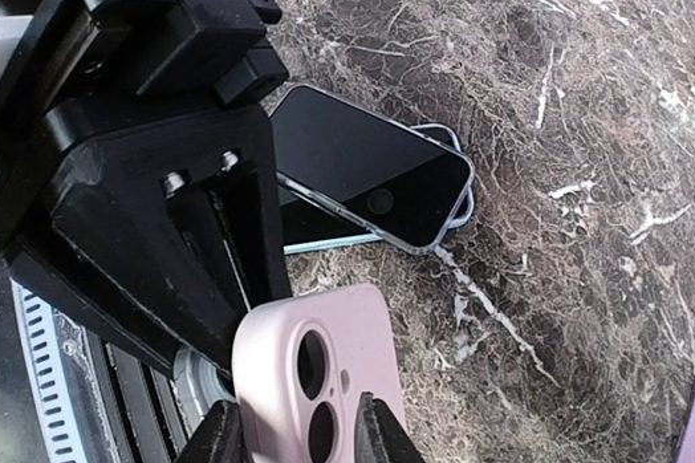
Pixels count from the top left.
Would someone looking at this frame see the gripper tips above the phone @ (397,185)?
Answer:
no
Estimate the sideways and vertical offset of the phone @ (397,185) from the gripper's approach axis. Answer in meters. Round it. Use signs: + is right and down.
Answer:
0.06, 0.03
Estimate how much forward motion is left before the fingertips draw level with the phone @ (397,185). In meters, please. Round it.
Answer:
0.20
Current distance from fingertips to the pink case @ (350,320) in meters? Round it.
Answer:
0.03
